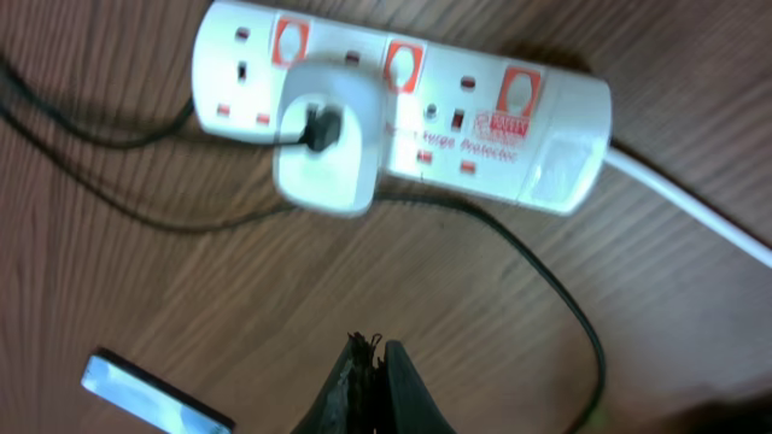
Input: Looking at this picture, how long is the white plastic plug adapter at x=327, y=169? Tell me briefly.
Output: 68 mm or so.
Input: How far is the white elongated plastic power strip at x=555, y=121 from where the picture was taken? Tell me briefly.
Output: About 183 mm from the camera.
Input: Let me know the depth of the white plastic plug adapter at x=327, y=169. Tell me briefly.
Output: About 177 mm from the camera.
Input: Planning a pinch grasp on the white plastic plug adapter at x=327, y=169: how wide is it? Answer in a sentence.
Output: I'd put it at 47 mm.
